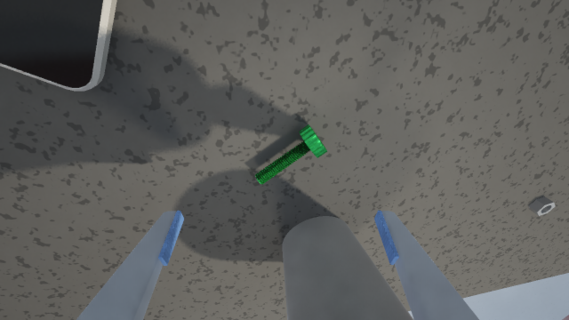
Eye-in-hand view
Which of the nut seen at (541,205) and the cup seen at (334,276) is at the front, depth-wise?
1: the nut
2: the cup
2
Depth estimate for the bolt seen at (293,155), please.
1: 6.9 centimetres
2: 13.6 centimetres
2
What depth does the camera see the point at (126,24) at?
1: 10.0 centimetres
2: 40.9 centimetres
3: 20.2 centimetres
1
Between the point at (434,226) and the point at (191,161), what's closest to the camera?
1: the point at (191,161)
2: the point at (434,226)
1
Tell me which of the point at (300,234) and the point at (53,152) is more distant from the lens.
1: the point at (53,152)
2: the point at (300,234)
2
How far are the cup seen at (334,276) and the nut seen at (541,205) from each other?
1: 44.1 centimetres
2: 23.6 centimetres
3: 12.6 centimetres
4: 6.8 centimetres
2
